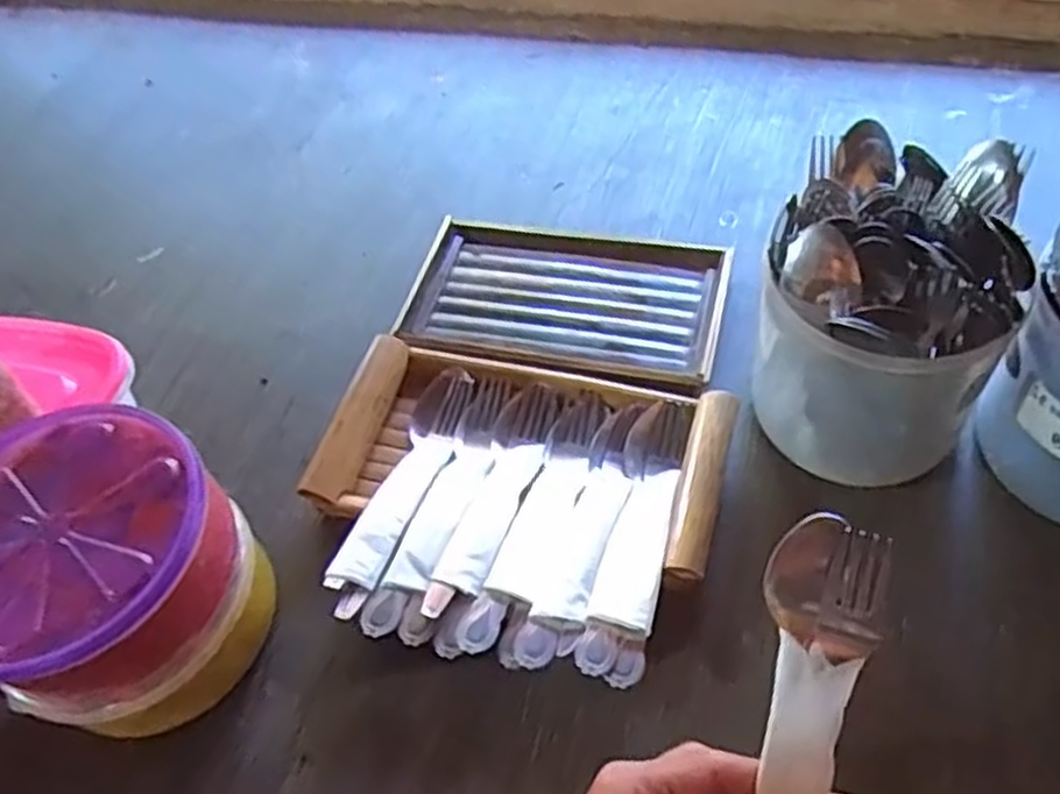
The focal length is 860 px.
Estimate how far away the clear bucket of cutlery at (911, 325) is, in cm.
50.7
